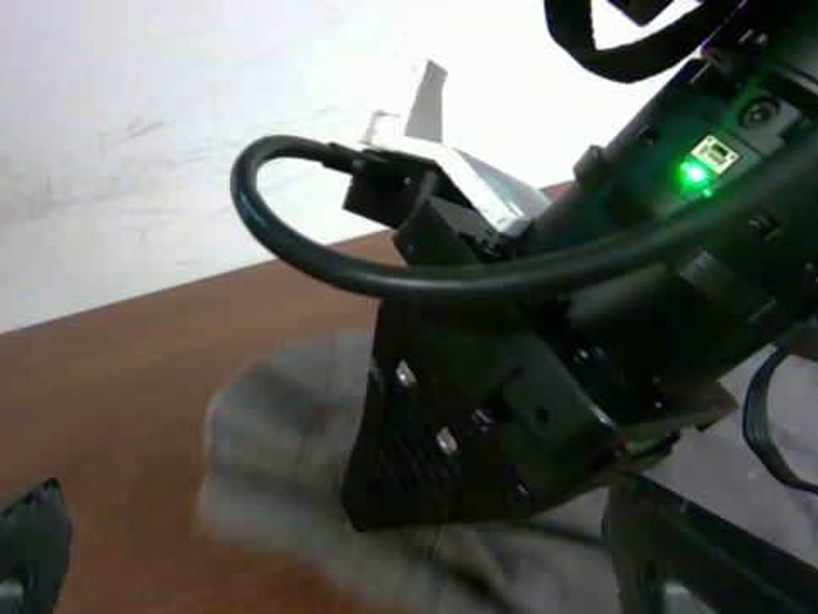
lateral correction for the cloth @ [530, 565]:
right
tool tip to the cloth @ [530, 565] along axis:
10 cm
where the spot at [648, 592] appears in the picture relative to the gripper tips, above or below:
below
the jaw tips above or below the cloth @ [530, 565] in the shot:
above
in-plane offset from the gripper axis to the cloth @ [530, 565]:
9 cm right, 14 cm down
